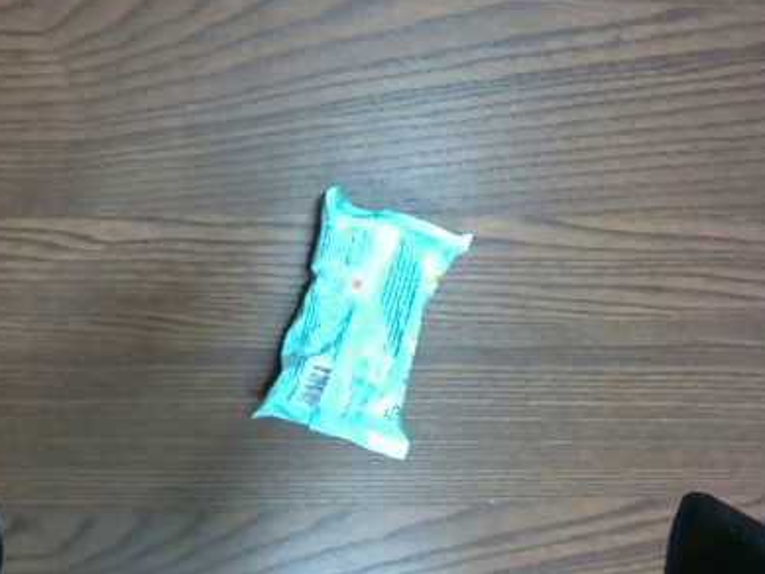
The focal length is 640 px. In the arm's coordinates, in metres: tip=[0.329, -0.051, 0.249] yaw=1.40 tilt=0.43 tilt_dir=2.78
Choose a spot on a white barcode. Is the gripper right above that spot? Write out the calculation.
White barcode: pixel (317, 378)
Where the gripper would land: (280, 352)
Error right in the picture ≈ 0.019 m
Error up in the picture ≈ -0.012 m
Picture right, in the arm's axes = (cos(yaw), sin(yaw)) = (cos(1.40), sin(1.40)) = (0.170, 0.985)
Picture up, in the arm's axes = (-sin(yaw), cos(yaw)) = (-0.985, 0.170)
Move = error right * picture right + error up * picture up = 0.019 * (0.170, 0.985) + (-0.012) * (-0.985, 0.170) = (0.015, 0.017) m
Target = tip + move = (0.329, -0.051) + (0.015, 0.017) = (0.344, -0.034) m
Distance to move = sqrt(0.015^2 + 0.017^2) = 0.023 m
Lined up (within 0.02 m)? 0.023 >= 0.02, so no
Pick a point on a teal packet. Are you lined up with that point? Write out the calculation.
Teal packet: pixel (384, 254)
Where the gripper would land: (280, 352)
Error right in the picture ≈ 0.053 m
Error up in the picture ≈ 0.052 m
Picture right, in the arm's axes = (cos(yaw), sin(yaw)) = (cos(1.40), sin(1.40)) = (0.170, 0.985)
Picture up, in the arm's axes = (-sin(yaw), cos(yaw)) = (-0.985, 0.170)
Move = error right * picture right + error up * picture up = 0.053 * (0.170, 0.985) + 0.052 * (-0.985, 0.170) = (-0.042, 0.061) m
Target = tip + move = (0.329, -0.051) + (-0.042, 0.061) = (0.287, 0.010) m
Distance to move = sqrt((-0.042)^2 + 0.061^2) = 0.074 m
Lined up (within 0.02 m)? 0.074 >= 0.02, so no
